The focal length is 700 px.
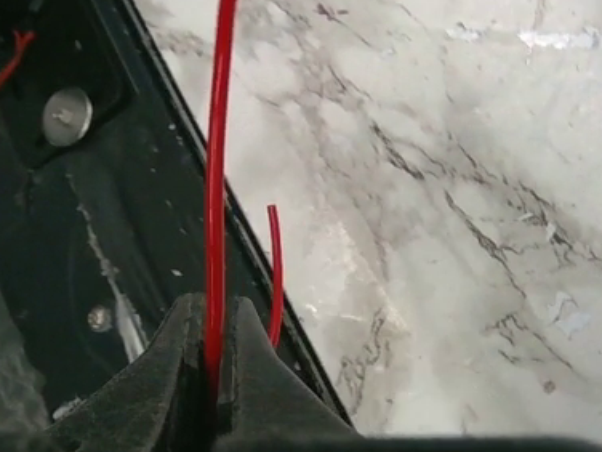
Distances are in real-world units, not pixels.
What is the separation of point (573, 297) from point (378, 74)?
0.371ft

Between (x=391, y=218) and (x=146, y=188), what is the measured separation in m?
0.117

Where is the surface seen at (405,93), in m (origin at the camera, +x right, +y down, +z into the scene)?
(0.041, -0.053, 0.280)

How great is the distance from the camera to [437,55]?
0.277 meters

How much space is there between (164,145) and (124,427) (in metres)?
0.253

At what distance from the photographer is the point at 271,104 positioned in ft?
0.989

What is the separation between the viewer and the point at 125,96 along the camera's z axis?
1.073ft

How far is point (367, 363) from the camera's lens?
10.67 inches

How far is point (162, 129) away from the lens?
0.321 meters

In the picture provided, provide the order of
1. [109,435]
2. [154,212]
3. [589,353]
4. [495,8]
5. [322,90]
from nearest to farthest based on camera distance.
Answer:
[109,435], [589,353], [495,8], [322,90], [154,212]

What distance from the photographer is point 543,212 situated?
0.837ft

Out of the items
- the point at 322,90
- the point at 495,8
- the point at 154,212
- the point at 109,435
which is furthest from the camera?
the point at 154,212

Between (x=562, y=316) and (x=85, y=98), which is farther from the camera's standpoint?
(x=85, y=98)

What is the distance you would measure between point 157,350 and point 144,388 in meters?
0.016

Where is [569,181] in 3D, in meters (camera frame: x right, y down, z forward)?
(0.094, -0.016, 0.254)

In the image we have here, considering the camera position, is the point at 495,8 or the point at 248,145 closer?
the point at 495,8

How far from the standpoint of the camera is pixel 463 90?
27.2 centimetres

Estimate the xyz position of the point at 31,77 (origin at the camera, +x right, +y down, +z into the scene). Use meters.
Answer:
(-0.139, -0.076, 0.346)

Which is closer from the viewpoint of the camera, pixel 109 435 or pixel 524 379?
pixel 109 435

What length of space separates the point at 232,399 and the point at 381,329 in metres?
0.189

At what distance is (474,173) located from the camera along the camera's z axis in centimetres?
26.6

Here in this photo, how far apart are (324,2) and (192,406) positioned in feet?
0.795

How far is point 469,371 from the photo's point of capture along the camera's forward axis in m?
0.257
